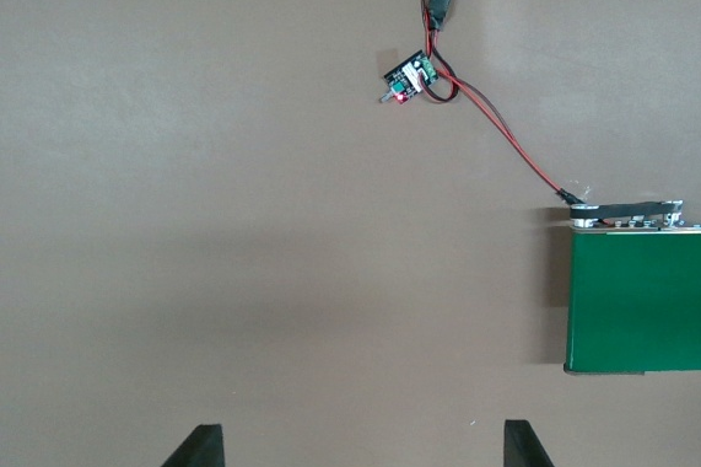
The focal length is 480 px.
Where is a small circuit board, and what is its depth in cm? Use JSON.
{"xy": [415, 73], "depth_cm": 50.3}
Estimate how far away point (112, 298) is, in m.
0.583
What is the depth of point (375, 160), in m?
0.534
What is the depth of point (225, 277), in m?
0.571
